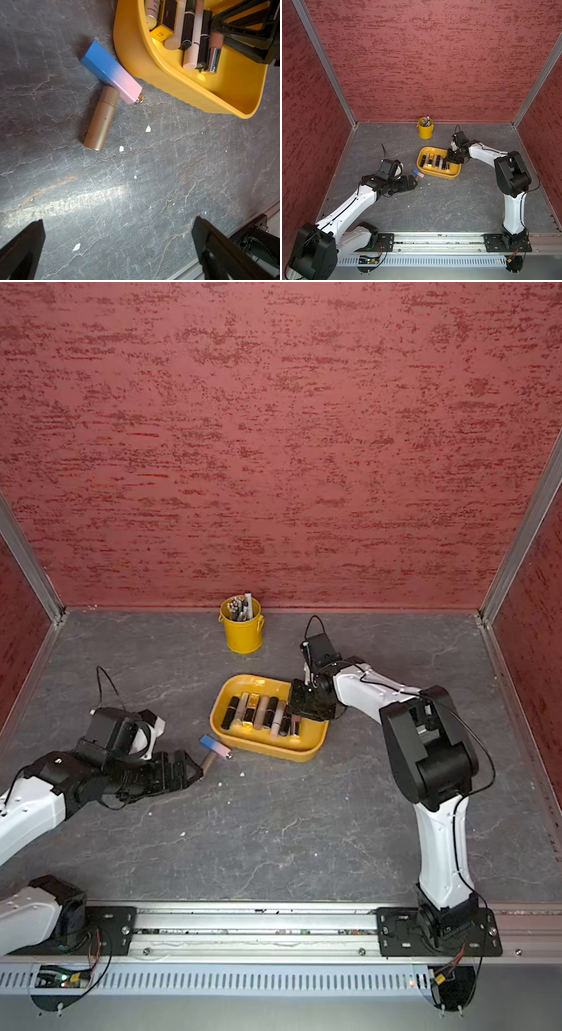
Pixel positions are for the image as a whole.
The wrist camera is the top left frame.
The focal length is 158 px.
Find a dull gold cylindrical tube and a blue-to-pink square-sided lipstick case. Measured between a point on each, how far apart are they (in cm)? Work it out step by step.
Dull gold cylindrical tube: at (102, 118), depth ≈ 16.2 cm
Blue-to-pink square-sided lipstick case: at (111, 71), depth ≈ 16.1 cm
Difference in the image plane ≈ 4.6 cm
Depth difference = 16.2 − 16.1 = 0.1 cm
Total distance = √(difference in the image plane² + depth difference²) = √(4.6² + 0.1²) = 4.6 cm
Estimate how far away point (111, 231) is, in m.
0.20
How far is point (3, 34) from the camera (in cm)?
13.0
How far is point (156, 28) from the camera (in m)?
0.19
